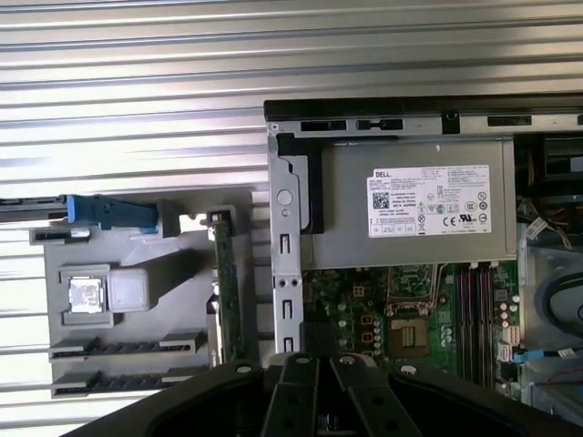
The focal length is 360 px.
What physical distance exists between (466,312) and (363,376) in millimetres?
307

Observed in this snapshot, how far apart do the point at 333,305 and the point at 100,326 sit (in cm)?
23.8

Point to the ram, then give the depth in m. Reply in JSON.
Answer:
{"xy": [223, 290], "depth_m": 0.305}

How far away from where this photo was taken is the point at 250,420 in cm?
10.5

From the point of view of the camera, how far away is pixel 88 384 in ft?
1.17

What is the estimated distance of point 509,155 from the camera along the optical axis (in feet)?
0.74

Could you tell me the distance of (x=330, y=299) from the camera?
365 mm

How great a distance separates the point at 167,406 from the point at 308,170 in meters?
0.15

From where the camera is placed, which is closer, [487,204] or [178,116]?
[487,204]

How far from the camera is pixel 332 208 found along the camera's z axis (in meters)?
0.22

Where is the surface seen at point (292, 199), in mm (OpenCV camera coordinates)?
(0, -13, 209)

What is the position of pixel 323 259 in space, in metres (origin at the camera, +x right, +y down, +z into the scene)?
(0.020, 0.023, 0.224)

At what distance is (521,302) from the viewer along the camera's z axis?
37.9 cm

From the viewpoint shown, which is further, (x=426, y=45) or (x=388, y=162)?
(x=426, y=45)

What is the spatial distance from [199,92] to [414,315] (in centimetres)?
32.1

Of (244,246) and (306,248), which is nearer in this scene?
(306,248)

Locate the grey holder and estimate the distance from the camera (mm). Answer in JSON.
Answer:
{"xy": [127, 341], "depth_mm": 373}

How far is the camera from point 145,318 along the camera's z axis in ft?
1.22

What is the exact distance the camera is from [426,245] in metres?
0.23
